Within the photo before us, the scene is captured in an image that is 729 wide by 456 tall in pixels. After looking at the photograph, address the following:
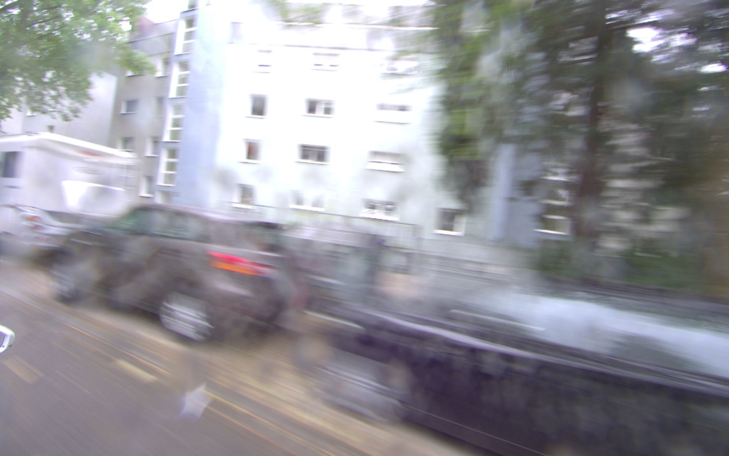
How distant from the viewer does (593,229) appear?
1165 centimetres

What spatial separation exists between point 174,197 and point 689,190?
2493 centimetres

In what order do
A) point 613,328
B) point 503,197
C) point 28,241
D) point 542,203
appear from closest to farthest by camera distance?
point 613,328 < point 28,241 < point 542,203 < point 503,197

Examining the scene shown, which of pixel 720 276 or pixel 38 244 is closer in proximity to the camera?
pixel 720 276

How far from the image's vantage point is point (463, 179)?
1160 cm

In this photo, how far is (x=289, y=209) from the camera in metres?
22.7

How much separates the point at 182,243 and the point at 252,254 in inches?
52.6

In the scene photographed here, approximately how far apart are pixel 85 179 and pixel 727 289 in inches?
457

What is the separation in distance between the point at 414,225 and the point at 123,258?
549 inches

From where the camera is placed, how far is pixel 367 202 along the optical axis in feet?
73.6

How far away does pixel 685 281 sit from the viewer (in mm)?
8214

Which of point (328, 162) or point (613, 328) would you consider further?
point (328, 162)

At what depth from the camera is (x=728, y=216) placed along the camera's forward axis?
4444 mm

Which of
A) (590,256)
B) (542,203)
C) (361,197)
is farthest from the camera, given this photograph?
(361,197)

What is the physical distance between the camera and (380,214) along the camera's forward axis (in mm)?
22077

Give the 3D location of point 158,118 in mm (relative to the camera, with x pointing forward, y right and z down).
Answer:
(26406, -14604, -8092)

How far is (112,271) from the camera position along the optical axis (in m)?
4.96

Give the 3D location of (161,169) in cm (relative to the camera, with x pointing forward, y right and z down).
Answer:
(2439, -1328, -430)

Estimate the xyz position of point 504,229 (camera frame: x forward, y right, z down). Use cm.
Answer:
(1962, 725, -43)

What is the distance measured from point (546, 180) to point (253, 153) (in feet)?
62.3

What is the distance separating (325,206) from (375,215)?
305 cm

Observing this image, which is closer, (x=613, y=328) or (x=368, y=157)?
(x=613, y=328)

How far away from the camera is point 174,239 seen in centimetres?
518
